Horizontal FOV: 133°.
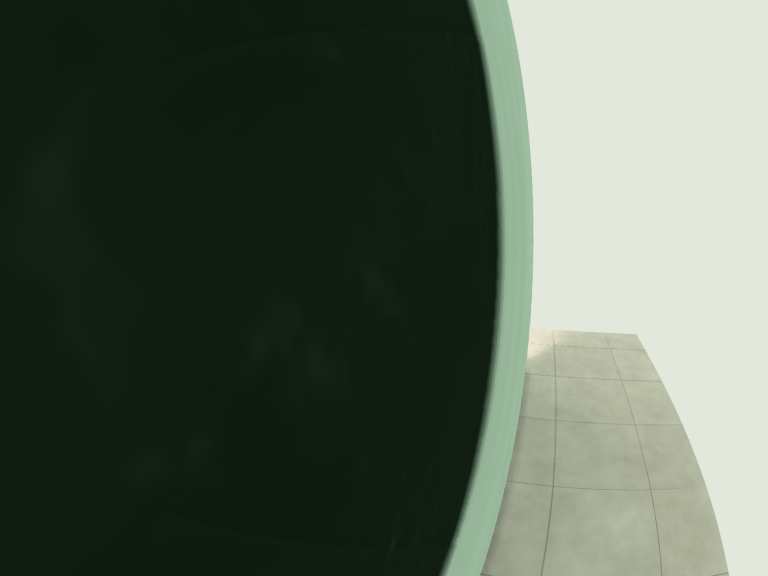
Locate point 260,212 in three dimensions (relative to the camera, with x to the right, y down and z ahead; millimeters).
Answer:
(-51, -31, 126)

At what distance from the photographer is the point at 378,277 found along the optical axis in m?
0.226

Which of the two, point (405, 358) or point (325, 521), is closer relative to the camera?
point (325, 521)

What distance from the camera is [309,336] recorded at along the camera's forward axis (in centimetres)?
16.0

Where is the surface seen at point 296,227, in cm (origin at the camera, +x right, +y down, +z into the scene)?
(-4.1, -2.8, 14.7)

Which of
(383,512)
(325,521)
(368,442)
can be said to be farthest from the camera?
(383,512)

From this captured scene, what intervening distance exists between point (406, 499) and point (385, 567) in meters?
0.088

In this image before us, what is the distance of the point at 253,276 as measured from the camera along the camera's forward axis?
125 mm

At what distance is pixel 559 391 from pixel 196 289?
1.988 metres

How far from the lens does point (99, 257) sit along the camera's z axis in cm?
6.8

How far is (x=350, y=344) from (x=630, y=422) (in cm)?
179.4

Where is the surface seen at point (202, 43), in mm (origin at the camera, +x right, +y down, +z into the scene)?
(-67, -91, 85)

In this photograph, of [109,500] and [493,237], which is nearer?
[109,500]

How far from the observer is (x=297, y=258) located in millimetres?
150

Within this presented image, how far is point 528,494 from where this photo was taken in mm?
1034

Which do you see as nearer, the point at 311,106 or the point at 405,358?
the point at 311,106

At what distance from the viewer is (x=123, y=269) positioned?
7.6 centimetres

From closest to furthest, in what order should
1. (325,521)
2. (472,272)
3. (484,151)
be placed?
(325,521) < (472,272) < (484,151)

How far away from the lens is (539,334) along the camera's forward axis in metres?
2.408

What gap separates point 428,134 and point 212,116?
257 mm

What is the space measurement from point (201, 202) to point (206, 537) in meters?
0.133

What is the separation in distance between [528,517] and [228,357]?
1.296 m

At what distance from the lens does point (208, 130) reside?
0.098 meters
